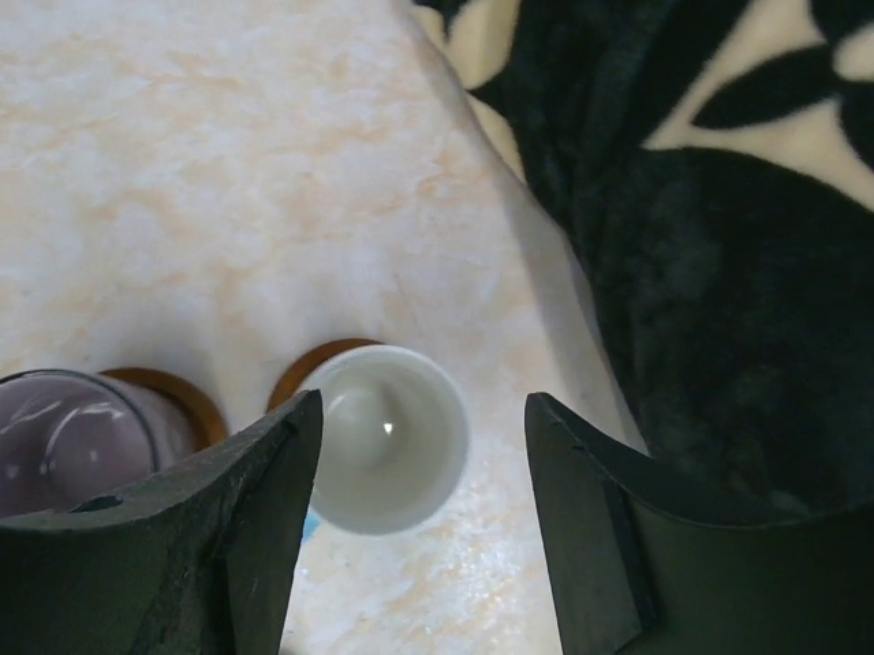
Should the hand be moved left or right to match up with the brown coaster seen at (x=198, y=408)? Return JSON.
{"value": "left"}
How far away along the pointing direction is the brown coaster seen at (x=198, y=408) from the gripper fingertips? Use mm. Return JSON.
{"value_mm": 85}
